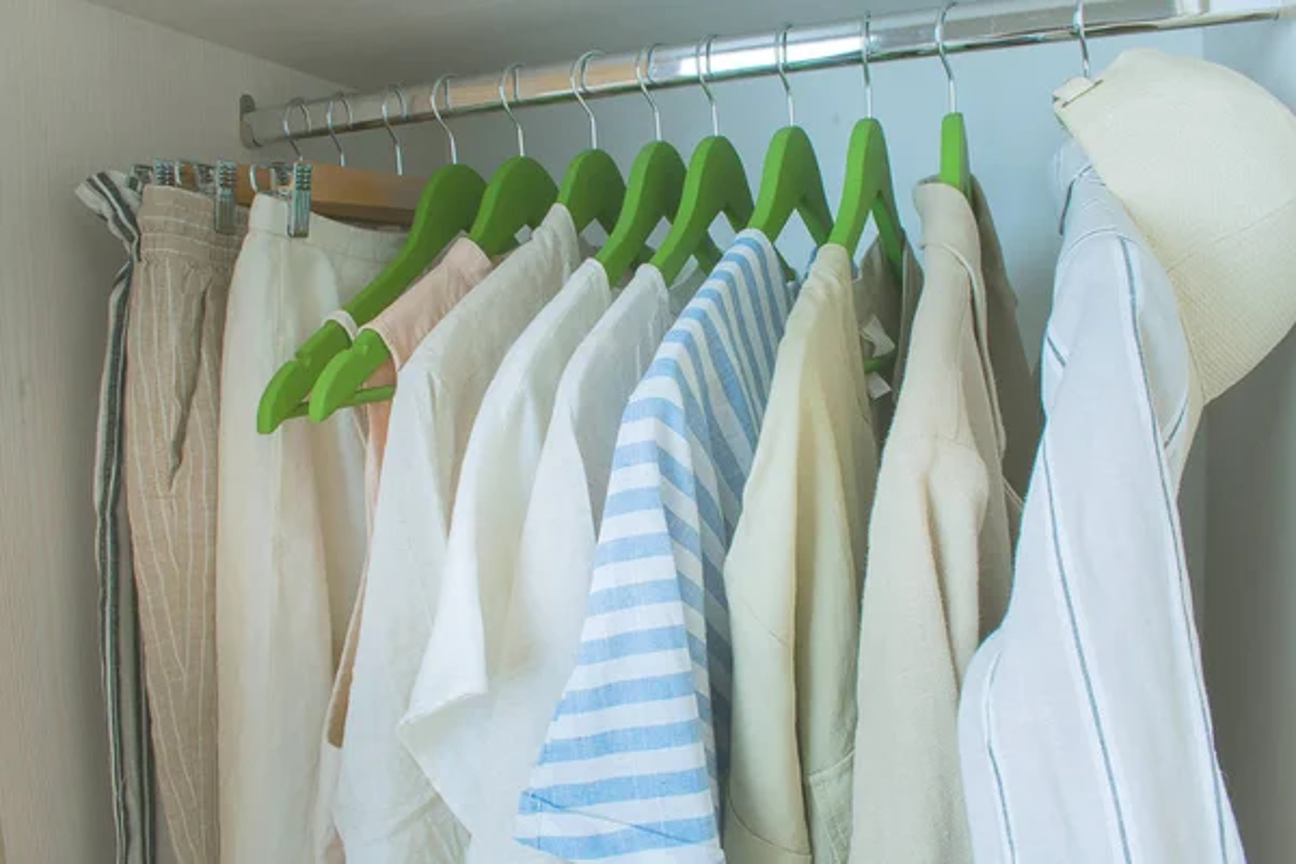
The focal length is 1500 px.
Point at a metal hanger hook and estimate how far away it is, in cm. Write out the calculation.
Location: (865, 61)
Opposite edges: (865, 16), (869, 117)
Size in pixels = √((869 − 865)² + (117 − 16)²) = 101 px
Physical size ≈ 7.1 cm
Distance from the camera = focal length × physical size ÷ size in pixels = 1500 × 7.1 ÷ 101 = 105.4 cm
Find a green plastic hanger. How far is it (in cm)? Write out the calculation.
Location: (383, 290)
Opposite edges: (262, 433), (465, 169)
Size in pixels = √((465 − 262)² + (433 − 169)²) = 333 px
Physical size ≈ 24.3 cm
Distance from the camera = focal length × physical size ÷ size in pixels = 1500 × 24.3 ÷ 333 = 109.5 cm
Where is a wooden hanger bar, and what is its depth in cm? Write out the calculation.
Location: (338, 193)
Opposite edges: (180, 176), (417, 201)
Size in pixels = √((417 − 180)² + (201 − 176)²) = 238 px
Physical size ≈ 18.7 cm
Distance from the camera = focal length × physical size ÷ size in pixels = 1500 × 18.7 ÷ 238 = 117.9 cm
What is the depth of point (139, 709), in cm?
109.2
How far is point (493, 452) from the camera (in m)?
0.93
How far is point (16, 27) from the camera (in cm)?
108.5
